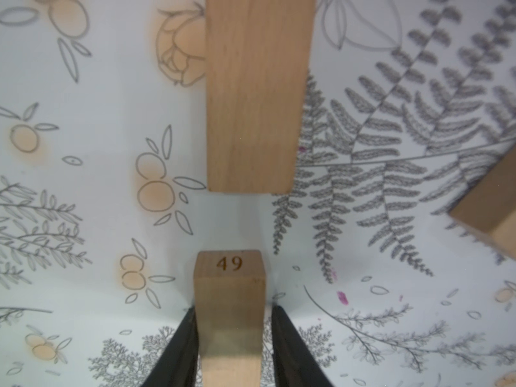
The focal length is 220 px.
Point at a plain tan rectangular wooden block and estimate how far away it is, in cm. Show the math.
Location: (230, 273)
Opposite edges: (196, 318), (263, 318)
Size in the image = 263 - 196 = 67 px
Actual size ≈ 2.4 cm
Distance from the camera = focal length × actual size / size in the image = 220 × 2.4 / 67 = 7.9 cm
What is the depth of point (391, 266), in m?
0.091
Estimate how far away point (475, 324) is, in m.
0.105
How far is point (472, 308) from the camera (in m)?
0.101
